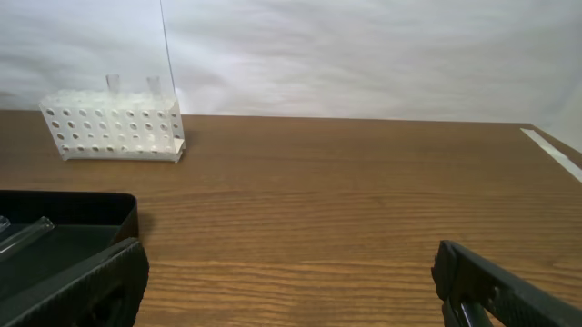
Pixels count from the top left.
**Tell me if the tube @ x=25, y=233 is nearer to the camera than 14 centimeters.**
Nope

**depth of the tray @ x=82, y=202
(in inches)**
Approximately 12.7 inches.

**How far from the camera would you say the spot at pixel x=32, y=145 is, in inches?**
It's 19.2 inches away.

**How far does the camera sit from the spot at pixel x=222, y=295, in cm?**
Roughly 27.1 centimeters.

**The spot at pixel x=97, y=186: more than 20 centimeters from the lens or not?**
Yep

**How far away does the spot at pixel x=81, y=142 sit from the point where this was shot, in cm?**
That's 44.7 centimeters.

